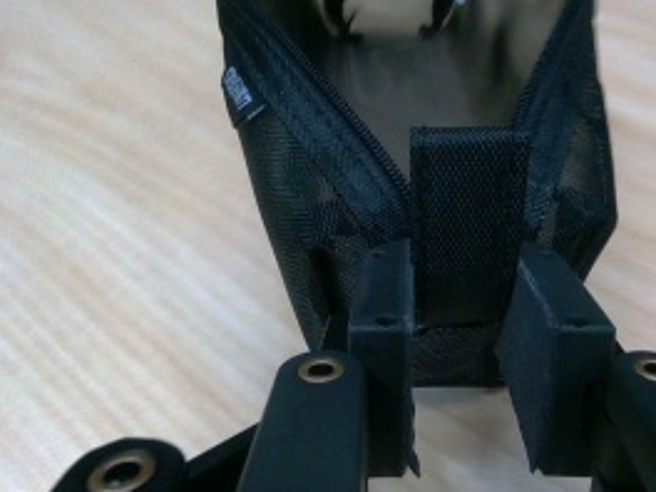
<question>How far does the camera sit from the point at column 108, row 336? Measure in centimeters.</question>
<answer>~16.8 centimeters</answer>
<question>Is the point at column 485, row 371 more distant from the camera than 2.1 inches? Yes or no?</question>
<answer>yes</answer>
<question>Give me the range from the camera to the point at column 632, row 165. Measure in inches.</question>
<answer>~7.9 inches</answer>
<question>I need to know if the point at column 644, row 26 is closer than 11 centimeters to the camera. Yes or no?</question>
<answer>no</answer>
